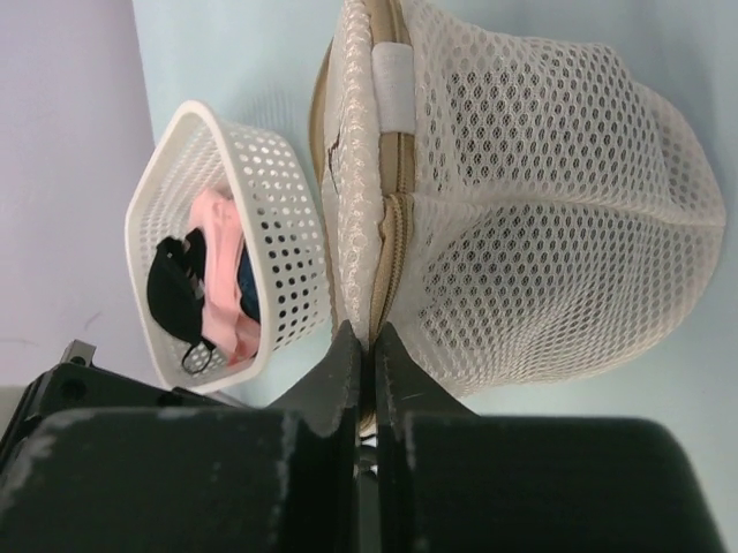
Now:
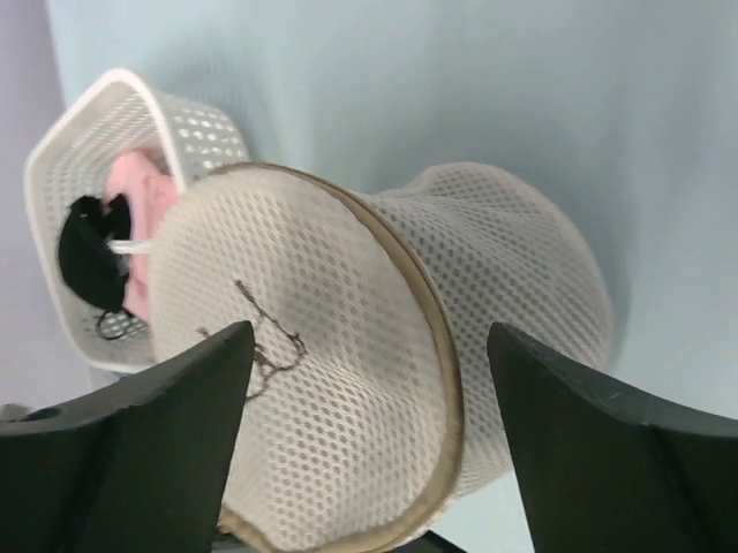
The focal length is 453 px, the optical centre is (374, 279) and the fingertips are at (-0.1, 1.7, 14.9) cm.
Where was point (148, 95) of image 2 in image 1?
[213, 124]
